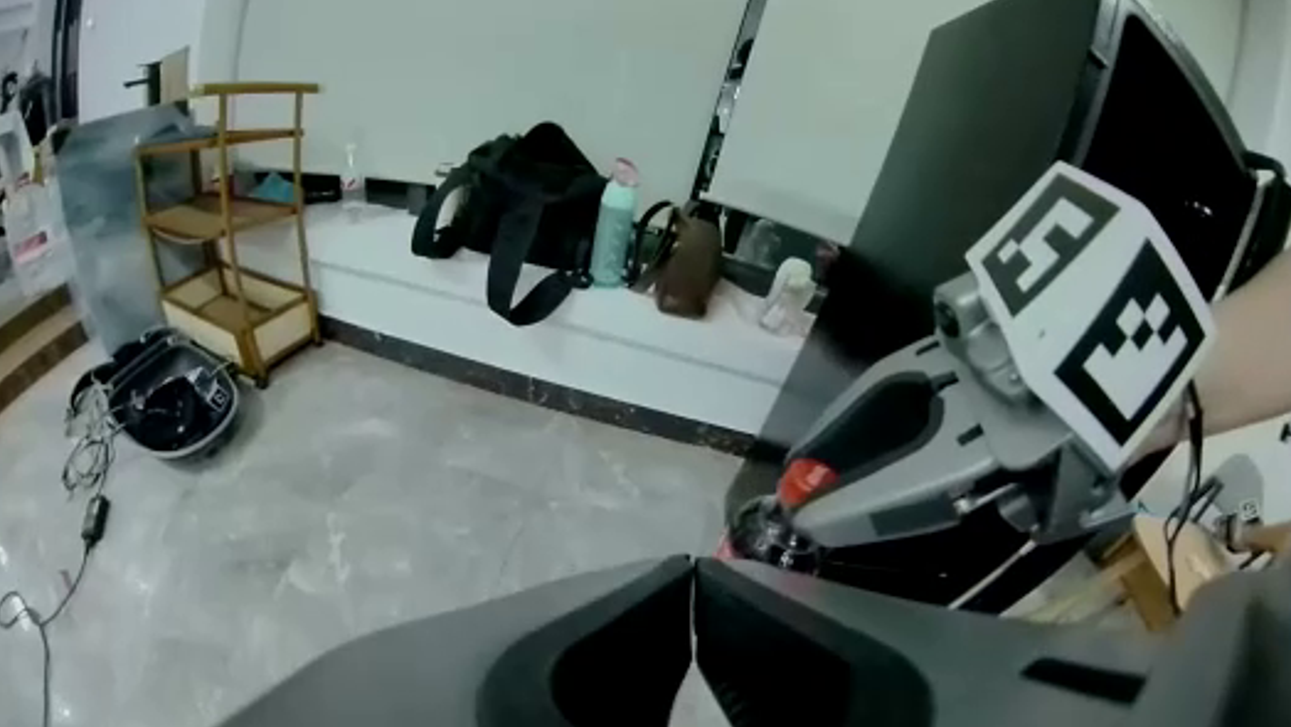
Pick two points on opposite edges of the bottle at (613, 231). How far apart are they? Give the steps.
Real span ≈ 28.9 cm
Edges: (604, 287), (626, 160)
Span in the image = √((626 - 604)² + (287 - 160)²) = 129 px
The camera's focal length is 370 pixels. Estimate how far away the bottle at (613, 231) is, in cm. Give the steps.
Depth = focal length · real span / span in the image = 370 · 28.9 / 129 = 82.9 cm
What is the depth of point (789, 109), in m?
0.768
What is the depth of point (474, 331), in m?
0.916
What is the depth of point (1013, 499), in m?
0.141
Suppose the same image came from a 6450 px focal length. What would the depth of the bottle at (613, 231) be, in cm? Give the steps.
Depth = focal length · real span / span in the image = 6450 · 28.9 / 129 = 1445.0 cm
